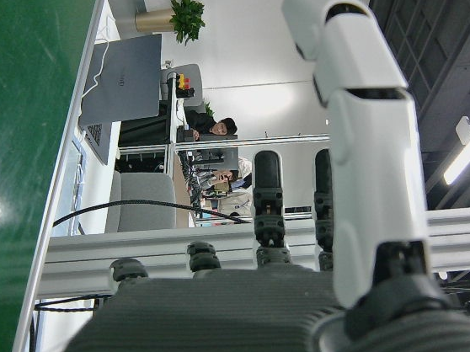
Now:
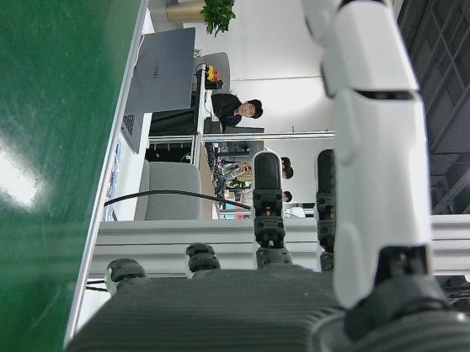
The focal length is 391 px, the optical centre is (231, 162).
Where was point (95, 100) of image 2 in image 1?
[41, 104]
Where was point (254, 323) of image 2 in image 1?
on the gripper
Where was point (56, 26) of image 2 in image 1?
out of view
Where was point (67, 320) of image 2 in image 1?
[11, 349]
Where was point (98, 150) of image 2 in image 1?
[47, 158]
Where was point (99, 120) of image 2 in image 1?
[47, 126]
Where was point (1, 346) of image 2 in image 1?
out of view
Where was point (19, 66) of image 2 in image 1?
out of view
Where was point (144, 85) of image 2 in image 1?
[110, 93]
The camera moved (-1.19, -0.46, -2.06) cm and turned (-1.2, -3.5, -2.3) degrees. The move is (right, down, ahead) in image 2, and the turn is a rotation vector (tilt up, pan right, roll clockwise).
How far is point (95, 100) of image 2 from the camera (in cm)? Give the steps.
Same point in image 1: (41, 104)
Lens distortion: small
Corrected for the turn = (41, 104) rotated by (1.2, 3.5, 2.3) degrees = (72, 90)
Shift in x = 72 − 95 = -23 px
Pixels from centre = 72 − 231 = -159 px
Depth = (focal length × move right − pixels from centre × move ahead) ÷ shift = (391 × (-1.19) − (-159) × (-2.06)) ÷ (-23) = (-465.29 − 327.54) ÷ (-23) = -792.83 ÷ (-23) = 34.5 cm
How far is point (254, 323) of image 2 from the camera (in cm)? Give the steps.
Same point in image 1: it moves with the camera, so can't triangulate
Depth ≈ 7.6 cm
